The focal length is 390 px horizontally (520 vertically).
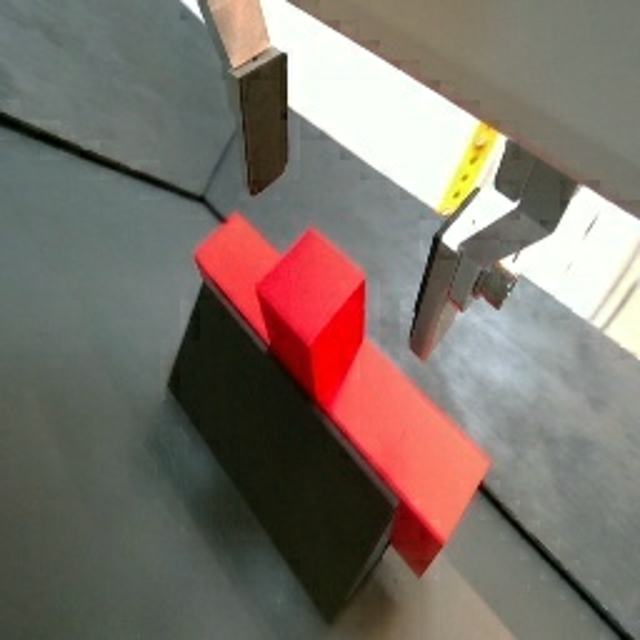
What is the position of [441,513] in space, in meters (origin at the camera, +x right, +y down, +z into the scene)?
(0.046, 0.052, 0.140)

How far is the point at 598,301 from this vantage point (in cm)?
53.4

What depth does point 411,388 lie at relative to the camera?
6.36 inches

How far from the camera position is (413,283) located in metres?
0.441

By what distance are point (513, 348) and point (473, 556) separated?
0.650 ft

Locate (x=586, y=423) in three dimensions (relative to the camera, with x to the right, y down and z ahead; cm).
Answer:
(25.1, 7.0, 35.6)

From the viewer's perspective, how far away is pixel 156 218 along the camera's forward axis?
38.4 cm

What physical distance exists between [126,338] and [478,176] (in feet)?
1.585

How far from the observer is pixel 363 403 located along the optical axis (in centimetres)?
16.1

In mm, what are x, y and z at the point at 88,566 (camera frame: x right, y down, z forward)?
(-68, 56, 118)

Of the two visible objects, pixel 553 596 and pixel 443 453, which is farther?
pixel 553 596

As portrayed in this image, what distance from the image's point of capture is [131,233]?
0.325 metres

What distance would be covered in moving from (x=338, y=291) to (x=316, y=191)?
39.1 cm

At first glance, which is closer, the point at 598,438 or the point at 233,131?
the point at 598,438

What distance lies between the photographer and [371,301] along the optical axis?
0.434 m

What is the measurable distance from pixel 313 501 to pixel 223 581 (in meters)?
0.040

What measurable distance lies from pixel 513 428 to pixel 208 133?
1.504 ft

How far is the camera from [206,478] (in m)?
0.173

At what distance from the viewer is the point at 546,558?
314 millimetres

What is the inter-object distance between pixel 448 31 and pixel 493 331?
383 mm

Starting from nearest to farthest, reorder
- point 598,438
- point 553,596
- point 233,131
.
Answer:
point 553,596 → point 598,438 → point 233,131

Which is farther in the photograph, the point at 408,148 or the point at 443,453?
the point at 408,148

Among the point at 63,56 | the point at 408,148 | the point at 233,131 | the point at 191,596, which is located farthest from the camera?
the point at 408,148
